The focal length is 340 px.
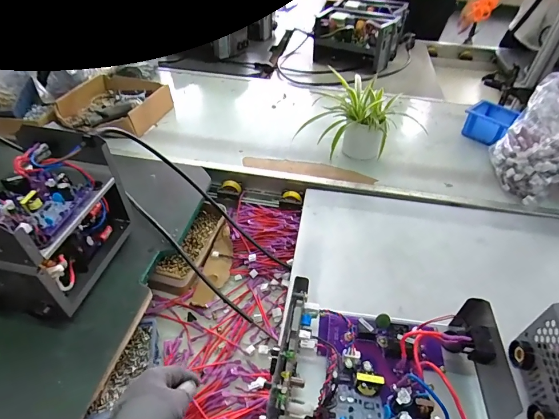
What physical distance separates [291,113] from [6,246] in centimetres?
77.9

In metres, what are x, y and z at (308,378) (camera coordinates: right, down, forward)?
(0.031, 0.181, 0.359)

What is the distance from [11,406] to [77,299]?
149 millimetres

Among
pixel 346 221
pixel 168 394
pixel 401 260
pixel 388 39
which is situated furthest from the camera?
pixel 388 39

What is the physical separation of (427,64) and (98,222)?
132.1cm

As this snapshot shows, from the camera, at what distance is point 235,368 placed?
548 millimetres

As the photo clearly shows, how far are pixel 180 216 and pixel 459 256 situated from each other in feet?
1.901

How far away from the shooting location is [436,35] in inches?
79.82

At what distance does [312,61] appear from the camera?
4.401ft

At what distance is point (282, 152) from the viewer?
0.876 meters

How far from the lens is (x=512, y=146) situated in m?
0.752

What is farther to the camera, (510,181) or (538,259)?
(510,181)

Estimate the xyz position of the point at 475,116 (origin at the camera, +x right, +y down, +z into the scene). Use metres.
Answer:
(0.526, -0.249, 0.924)

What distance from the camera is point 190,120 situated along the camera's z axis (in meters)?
1.071

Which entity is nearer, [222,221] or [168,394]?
[168,394]

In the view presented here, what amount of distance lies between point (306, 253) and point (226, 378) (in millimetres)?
252

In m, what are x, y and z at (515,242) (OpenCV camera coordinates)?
(0.463, 0.065, 0.664)

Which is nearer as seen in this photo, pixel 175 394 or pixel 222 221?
pixel 175 394

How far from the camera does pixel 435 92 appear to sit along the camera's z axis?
1.327 m

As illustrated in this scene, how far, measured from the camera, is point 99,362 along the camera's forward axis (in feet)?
1.634

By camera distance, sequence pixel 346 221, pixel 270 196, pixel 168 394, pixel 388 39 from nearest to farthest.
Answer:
1. pixel 168 394
2. pixel 346 221
3. pixel 270 196
4. pixel 388 39

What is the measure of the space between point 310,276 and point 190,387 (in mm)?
267

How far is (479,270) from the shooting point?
2.064 feet
